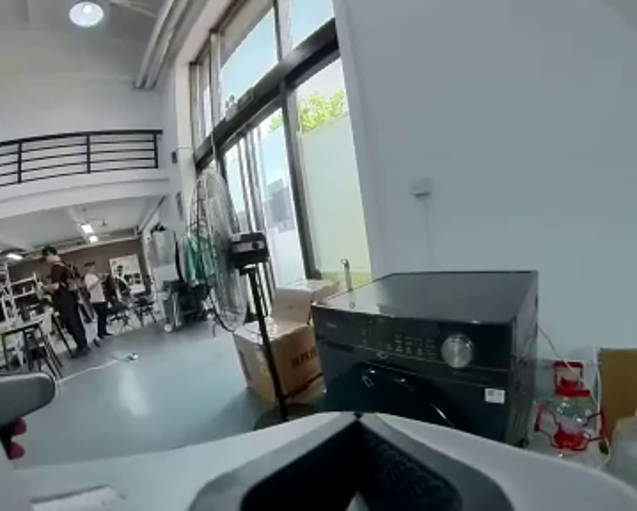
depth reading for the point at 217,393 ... 6.3 feet.
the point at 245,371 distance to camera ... 6.2 feet.
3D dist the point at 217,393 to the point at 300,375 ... 2.5 feet.
